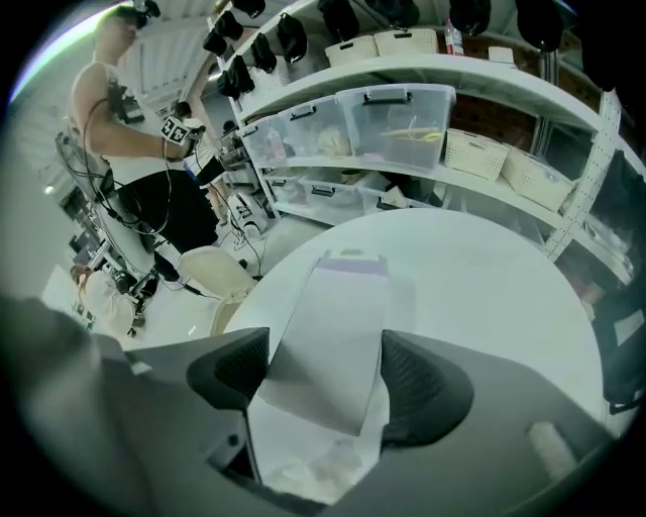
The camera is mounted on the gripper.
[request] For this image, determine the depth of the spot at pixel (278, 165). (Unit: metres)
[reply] The camera is 0.962 m from the spot at pixel (278, 165).
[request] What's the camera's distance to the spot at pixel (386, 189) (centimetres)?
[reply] I'd say 89.8 cm.
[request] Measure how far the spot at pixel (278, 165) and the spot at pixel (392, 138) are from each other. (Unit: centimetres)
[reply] Roughly 80.2 cm in a straight line.
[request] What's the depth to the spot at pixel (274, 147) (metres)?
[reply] Close to 0.838 m.
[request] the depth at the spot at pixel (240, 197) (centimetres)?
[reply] Close to 119.3 cm.
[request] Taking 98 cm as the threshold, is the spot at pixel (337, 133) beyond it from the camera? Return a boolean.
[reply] False
